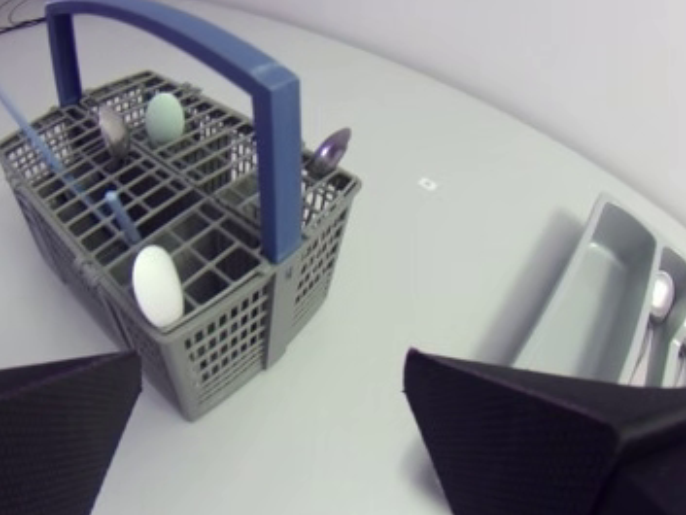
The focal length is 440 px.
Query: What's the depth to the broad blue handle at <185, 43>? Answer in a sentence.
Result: As far as I can tell, the broad blue handle at <185, 43> is 15.5 cm from the camera.
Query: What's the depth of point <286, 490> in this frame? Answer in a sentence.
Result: The range from the camera to point <286, 490> is 24.4 cm.
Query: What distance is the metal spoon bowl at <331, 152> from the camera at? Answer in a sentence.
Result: The camera sees the metal spoon bowl at <331, 152> at a depth of 24.1 cm.
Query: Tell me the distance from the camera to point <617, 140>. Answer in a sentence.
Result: The depth at point <617, 140> is 55.3 cm.
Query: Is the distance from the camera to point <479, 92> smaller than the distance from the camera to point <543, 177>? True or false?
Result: false
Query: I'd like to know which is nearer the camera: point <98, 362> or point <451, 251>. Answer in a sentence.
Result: Measured from the camera, the closer of point <98, 362> and point <451, 251> is point <98, 362>.
